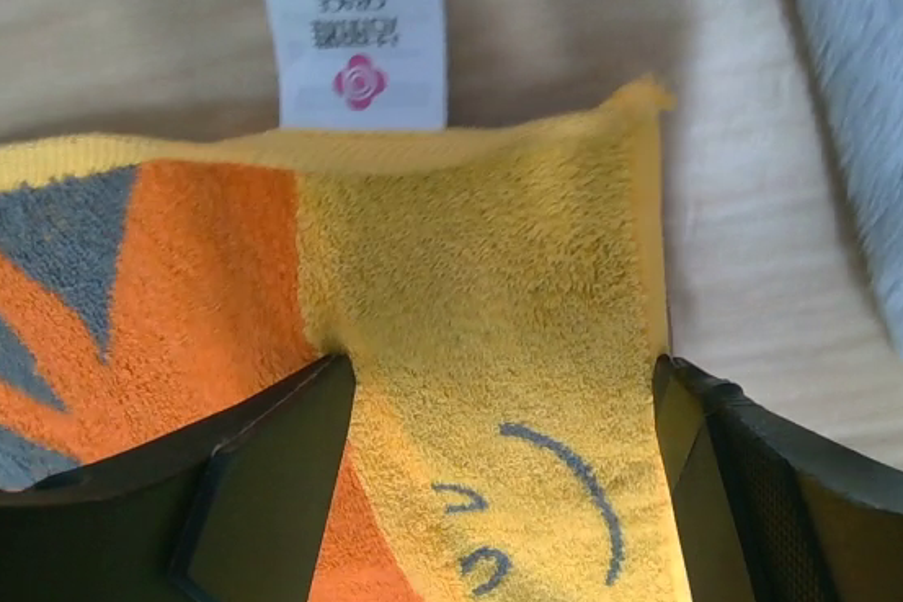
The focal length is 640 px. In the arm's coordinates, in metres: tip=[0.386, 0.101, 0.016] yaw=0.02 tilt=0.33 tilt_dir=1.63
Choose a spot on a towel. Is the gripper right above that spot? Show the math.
Towel: at (480, 268)
Spot straight below the gripper: (498, 370)
Gap right in the image ≈ -0.003 m
Gap up in the image ≈ 0.027 m
Image right, in the arm's axes = (cos(yaw), sin(yaw)) = (cos(0.02), sin(0.02)) = (1.000, 0.020)
Image up, in the arm's axes = (-sin(yaw), cos(yaw)) = (-0.020, 1.000)
Move = gap right × image right + gap up × image up = -0.003 × (1.000, 0.020) + 0.027 × (-0.020, 1.000) = (-0.004, 0.027) m
Target = tip + move = (0.386, 0.101) + (-0.004, 0.027) = (0.382, 0.128) m
Length of the move = √((-0.004)² + 0.027²) = 0.027 m
Lined up (within 0.02 m)? 0.027 ≥ 0.02, so no
